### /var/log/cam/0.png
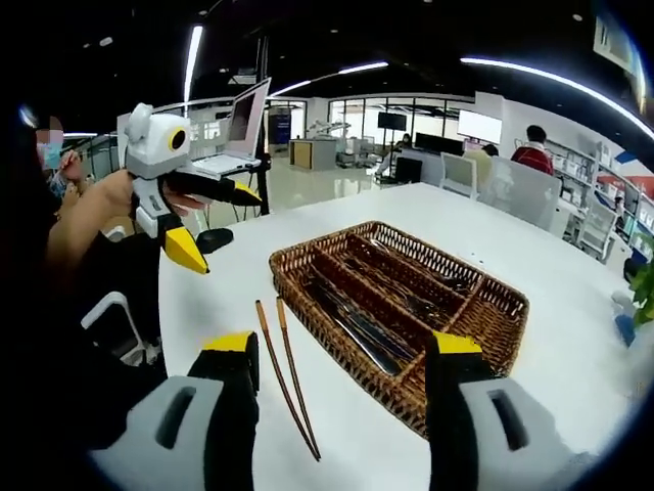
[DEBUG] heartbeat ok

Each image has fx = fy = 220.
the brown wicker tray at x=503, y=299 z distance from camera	27 centimetres
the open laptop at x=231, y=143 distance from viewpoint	64 centimetres
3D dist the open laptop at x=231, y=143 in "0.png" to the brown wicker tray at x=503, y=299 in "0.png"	86 centimetres
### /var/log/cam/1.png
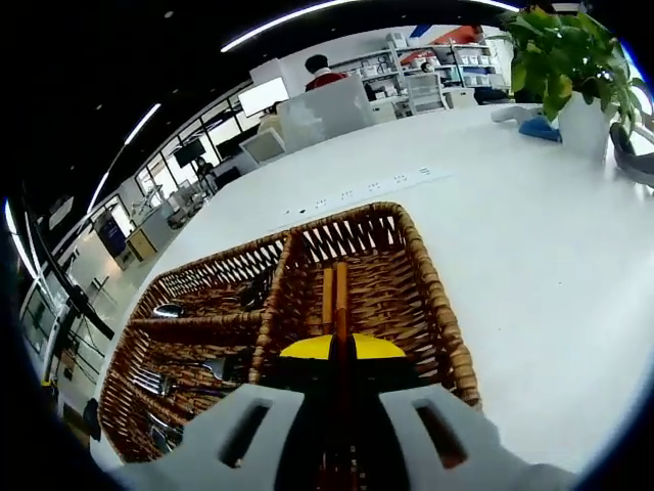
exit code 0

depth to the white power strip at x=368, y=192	31 centimetres
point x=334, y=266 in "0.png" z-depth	33 centimetres
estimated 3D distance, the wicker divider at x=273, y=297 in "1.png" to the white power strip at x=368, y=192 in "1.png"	22 centimetres
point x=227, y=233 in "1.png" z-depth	38 centimetres
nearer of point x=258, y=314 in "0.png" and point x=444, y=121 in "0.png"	Point x=258, y=314 in "0.png"
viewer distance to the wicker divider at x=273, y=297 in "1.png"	13 centimetres
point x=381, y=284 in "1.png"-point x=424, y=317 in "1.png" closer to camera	Point x=424, y=317 in "1.png"
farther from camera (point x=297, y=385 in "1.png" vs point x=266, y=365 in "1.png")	Point x=266, y=365 in "1.png"
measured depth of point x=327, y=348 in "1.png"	9 centimetres
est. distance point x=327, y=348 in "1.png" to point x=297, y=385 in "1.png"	3 centimetres
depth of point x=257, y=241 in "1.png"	19 centimetres
